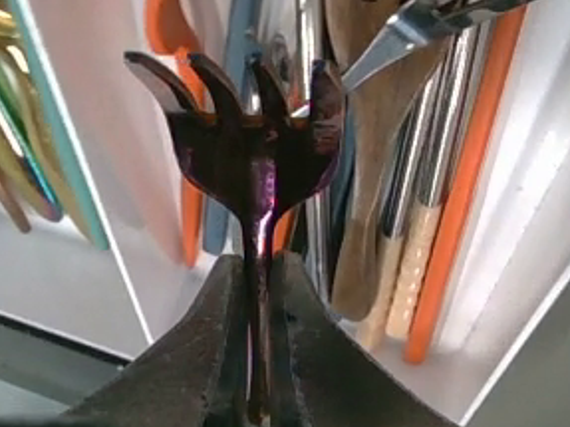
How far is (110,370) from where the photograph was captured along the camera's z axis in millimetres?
448

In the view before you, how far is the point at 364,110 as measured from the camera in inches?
6.21

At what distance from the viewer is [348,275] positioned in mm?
224

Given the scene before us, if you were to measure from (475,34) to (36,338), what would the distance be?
0.366 meters

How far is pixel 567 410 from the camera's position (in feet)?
0.945

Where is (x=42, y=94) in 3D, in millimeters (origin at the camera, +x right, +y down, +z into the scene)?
(-60, -30, 192)

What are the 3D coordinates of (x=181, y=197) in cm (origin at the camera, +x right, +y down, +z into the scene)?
(-3.0, -0.5, 23.0)

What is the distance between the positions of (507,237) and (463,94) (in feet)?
0.188

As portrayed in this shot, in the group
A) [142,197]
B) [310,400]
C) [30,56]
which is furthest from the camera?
[142,197]

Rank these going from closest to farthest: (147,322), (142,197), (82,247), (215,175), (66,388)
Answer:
(215,175) → (142,197) → (147,322) → (82,247) → (66,388)

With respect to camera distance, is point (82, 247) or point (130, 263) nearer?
point (130, 263)

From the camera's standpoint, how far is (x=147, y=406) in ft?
0.259

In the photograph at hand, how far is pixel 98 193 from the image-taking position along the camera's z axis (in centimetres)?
18.5

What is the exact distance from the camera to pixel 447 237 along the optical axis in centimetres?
19.9

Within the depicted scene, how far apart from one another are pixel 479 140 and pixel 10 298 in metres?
0.192

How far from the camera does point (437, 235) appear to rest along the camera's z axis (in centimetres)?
20.3

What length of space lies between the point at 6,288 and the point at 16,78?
111 millimetres

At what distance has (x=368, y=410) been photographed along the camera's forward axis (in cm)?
7.9

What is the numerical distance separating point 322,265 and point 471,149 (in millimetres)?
67

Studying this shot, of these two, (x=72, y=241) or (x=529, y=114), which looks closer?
(x=529, y=114)

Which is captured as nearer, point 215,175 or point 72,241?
point 215,175

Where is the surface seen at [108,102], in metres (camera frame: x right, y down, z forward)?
(-0.040, -0.025, 0.174)

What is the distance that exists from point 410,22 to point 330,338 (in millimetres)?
54
